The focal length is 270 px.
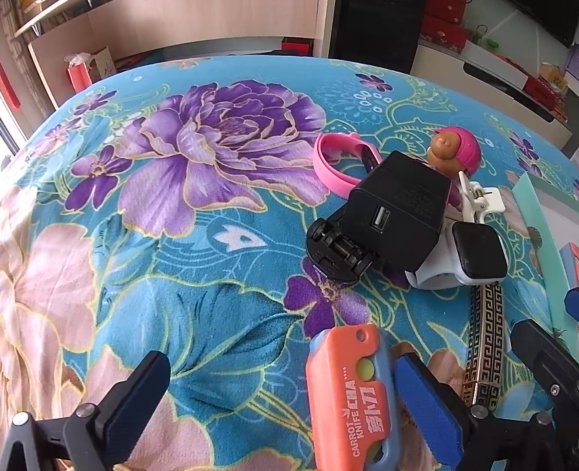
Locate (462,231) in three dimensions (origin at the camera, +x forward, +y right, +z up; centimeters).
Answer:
(11.6, 8.8, 0.5)

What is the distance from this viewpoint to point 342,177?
6.59 inches

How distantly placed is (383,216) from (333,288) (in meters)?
0.049

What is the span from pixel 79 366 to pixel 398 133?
0.300m

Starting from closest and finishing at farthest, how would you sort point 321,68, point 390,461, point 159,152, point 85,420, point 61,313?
point 85,420, point 390,461, point 61,313, point 159,152, point 321,68

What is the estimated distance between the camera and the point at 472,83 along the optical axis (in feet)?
3.158

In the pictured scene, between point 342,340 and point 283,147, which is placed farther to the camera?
point 283,147

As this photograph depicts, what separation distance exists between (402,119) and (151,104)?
0.265m

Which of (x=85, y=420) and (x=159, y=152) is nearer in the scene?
(x=85, y=420)

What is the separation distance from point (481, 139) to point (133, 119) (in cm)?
38.7

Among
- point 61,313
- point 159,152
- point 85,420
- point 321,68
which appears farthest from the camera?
point 321,68

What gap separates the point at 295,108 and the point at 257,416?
0.245 meters

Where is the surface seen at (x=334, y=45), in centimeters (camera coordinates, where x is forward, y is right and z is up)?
(101.8, 21.1, 89.7)

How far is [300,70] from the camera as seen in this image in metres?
0.289

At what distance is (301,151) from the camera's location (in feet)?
0.656

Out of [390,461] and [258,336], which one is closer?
[390,461]

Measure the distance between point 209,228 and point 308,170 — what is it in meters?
0.081

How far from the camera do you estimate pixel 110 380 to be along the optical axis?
10.0 cm

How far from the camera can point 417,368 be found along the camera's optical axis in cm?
8.7

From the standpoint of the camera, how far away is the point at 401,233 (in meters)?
0.107

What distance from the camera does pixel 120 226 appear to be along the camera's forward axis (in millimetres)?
153

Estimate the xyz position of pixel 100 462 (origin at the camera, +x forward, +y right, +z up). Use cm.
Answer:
(3.5, -4.7, -5.3)

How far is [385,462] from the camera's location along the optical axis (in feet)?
0.240
